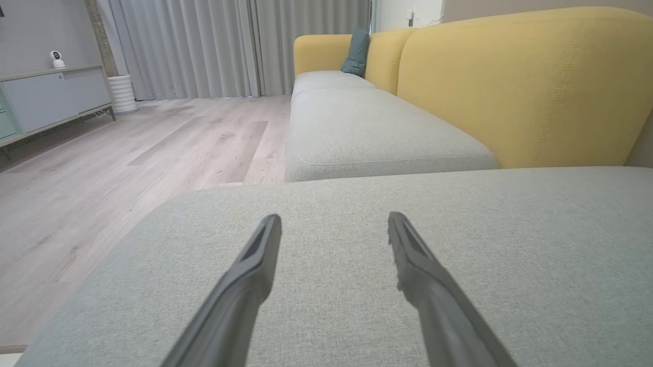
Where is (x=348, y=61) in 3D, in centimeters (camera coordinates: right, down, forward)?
(19.2, -107.2, 243.1)

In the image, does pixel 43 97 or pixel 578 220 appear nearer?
pixel 578 220

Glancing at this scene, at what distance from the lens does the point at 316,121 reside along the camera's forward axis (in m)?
0.913

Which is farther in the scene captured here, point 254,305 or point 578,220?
point 578,220

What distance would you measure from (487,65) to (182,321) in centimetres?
95.7

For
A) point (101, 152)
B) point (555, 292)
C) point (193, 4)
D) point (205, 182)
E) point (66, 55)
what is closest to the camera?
point (555, 292)

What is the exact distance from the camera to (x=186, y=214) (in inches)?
16.20

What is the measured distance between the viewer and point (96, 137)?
2.118m

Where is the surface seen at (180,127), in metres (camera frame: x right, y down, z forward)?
(-1.216, -0.463, 2.288)

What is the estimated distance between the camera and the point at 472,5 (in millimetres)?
1370

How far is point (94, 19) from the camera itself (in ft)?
8.433

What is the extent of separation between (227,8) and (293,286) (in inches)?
149.55

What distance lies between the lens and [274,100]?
335.4cm

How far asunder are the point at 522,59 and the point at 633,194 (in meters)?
0.426

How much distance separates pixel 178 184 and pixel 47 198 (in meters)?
0.595

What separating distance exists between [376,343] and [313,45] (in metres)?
2.833

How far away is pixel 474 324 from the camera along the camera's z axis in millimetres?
58

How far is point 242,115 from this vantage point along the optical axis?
8.608 ft

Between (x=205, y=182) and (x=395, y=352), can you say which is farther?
(x=205, y=182)

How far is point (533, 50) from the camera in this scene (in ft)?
2.088

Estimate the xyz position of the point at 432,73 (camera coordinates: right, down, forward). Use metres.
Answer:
(0.450, -0.468, 1.157)

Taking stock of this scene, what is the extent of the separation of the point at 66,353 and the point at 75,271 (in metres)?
0.820

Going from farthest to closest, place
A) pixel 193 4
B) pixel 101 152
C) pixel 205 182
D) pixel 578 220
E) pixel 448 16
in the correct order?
pixel 193 4
pixel 101 152
pixel 448 16
pixel 205 182
pixel 578 220
